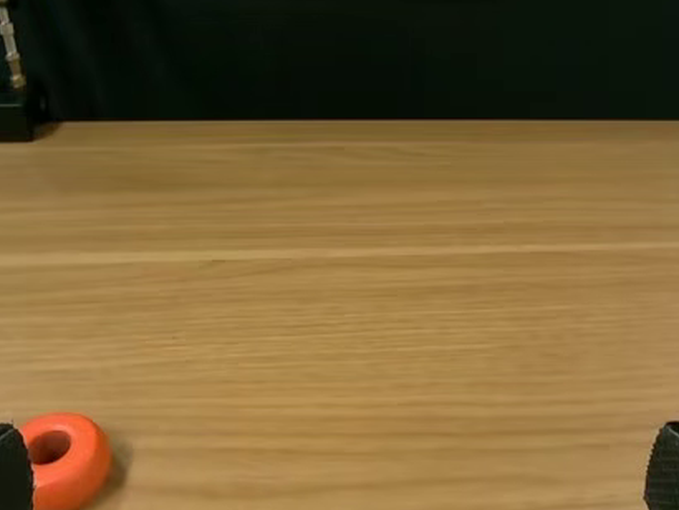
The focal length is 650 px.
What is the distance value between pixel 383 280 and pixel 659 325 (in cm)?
16.0

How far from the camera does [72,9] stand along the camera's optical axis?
25.36 inches

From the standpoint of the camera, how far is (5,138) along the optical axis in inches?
21.77

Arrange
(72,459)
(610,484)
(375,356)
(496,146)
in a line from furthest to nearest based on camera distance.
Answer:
(496,146) → (375,356) → (610,484) → (72,459)

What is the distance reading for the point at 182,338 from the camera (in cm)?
34.7

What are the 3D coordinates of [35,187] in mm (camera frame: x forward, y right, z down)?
(483, -231, -51)

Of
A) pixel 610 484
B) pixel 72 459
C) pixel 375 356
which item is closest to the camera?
pixel 72 459

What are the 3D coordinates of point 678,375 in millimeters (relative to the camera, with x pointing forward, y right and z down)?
(335, 175, 62)

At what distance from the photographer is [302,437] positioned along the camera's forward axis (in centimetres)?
29.4

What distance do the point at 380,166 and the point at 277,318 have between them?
211 mm

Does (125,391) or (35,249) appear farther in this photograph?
(35,249)

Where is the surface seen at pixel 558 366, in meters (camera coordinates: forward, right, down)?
(0.337, 0.114, 0.058)

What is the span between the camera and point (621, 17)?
685 mm

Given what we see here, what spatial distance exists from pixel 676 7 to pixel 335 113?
388mm

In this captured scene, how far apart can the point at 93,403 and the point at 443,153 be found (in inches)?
14.23

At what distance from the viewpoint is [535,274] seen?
1.337ft

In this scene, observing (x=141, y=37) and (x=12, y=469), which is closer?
(x=12, y=469)

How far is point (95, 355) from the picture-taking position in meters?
0.33

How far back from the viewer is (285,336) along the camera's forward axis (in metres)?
0.35

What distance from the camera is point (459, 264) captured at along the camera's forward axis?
414mm

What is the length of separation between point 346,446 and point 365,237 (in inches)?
6.99

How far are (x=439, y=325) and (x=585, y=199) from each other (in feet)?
0.66

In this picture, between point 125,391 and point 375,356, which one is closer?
point 125,391
